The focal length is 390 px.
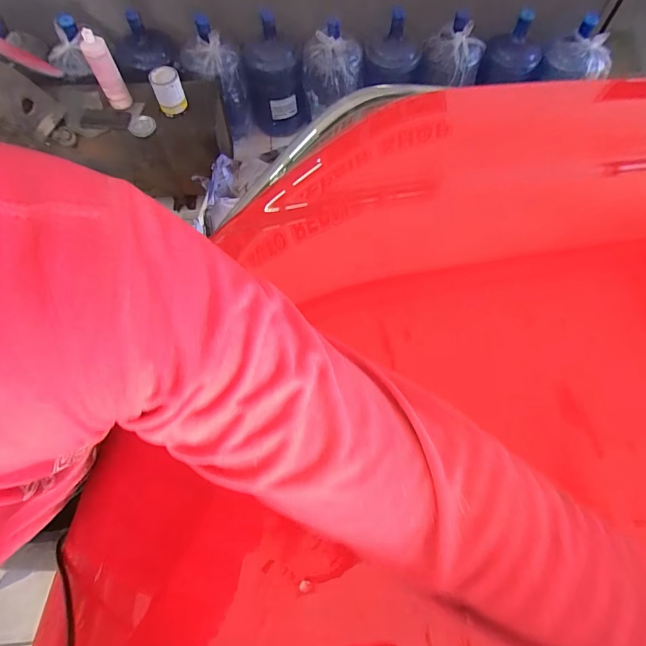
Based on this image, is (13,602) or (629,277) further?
(629,277)

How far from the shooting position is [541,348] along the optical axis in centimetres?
158.0

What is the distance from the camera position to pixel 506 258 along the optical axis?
1596 mm

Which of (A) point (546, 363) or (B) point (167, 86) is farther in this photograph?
(A) point (546, 363)

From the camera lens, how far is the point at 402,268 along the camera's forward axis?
163.9 centimetres

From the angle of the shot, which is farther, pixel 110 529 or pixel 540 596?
pixel 110 529

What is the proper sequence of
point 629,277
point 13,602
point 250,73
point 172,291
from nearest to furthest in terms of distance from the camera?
point 172,291
point 13,602
point 250,73
point 629,277

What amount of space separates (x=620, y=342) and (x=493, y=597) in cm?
190.1

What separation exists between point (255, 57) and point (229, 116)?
0.927 feet

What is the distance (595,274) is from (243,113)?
1.85 meters

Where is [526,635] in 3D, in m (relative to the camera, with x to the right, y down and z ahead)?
(0.109, 0.168, 0.208)

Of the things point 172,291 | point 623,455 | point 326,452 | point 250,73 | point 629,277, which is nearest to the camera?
point 172,291

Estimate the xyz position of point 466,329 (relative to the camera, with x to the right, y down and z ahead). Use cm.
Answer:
(60.2, 2.9, 162.5)

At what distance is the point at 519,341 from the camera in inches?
62.86

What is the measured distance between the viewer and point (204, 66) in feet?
5.28

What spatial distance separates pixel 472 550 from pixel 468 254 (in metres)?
1.52

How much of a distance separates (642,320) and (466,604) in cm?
204.8

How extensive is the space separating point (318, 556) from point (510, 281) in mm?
1383

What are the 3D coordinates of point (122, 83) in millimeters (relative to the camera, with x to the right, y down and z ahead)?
(-693, -828, 1344)

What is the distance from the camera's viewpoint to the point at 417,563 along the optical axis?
22.6 cm

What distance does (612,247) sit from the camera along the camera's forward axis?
6.630 ft

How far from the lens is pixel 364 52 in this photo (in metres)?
1.58

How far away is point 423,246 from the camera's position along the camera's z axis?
1615mm
